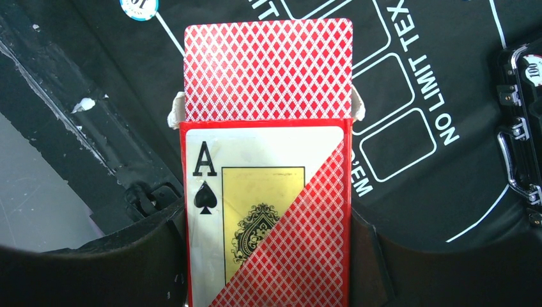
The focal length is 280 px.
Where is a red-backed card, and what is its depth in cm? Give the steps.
Pixel: (268, 68)
Endpoints: (184, 71), (351, 68)
Size in the image = sqrt((351 - 184)**2 + (71 - 68)**2) = 167 px
Actual size ~ 6.3 cm
Depth = focal length * actual size / size in the image = 280 * 6.3 / 167 = 10.6 cm
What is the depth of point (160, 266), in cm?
6.5
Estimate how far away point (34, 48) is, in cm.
30.1
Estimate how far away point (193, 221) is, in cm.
9.8
